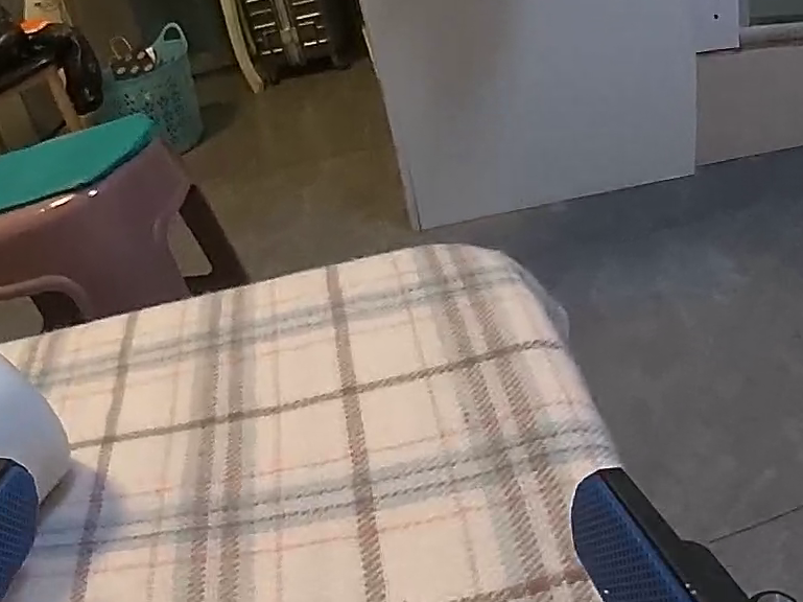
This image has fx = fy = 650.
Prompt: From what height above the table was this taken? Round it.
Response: About 17 centimetres.

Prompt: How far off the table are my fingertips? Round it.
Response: About 7 centimetres.

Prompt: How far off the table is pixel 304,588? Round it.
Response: About 0 centimetres.

